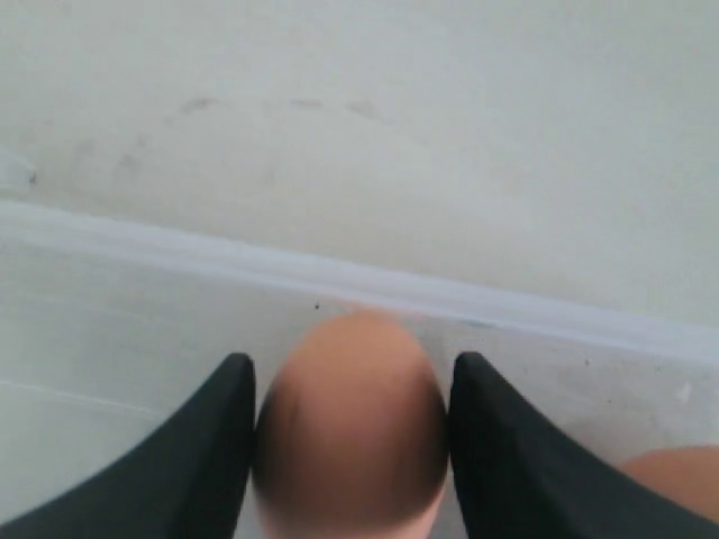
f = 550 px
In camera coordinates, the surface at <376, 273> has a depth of 15.5 cm.
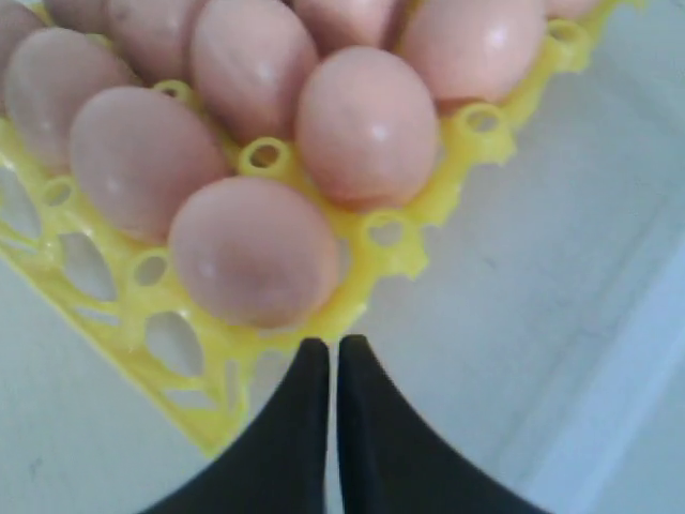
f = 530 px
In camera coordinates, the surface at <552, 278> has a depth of 19.2 cm.
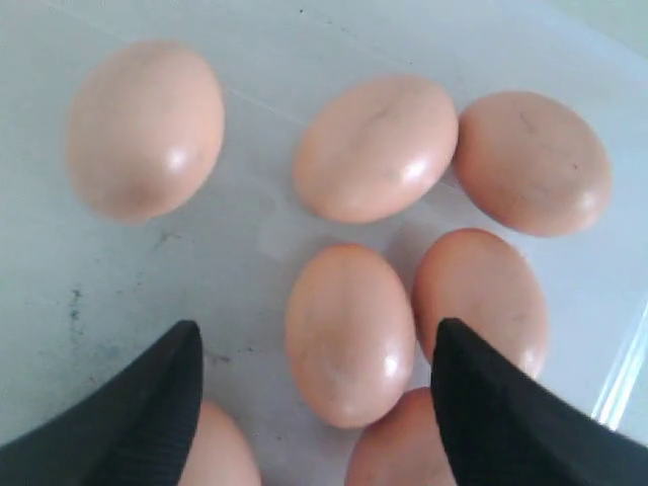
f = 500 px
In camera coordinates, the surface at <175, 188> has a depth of 14.3 cm.
